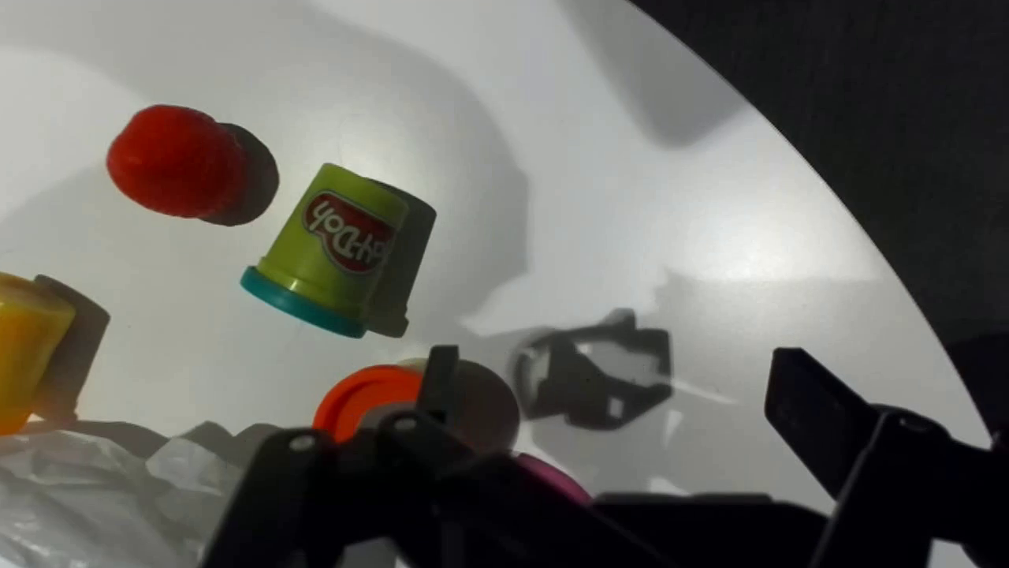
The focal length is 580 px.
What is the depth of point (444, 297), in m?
0.252
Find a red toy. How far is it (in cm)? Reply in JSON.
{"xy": [176, 156], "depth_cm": 21.1}
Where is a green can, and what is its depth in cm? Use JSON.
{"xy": [317, 274], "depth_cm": 20.9}
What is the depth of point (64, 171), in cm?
25.8
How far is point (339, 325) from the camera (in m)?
0.213
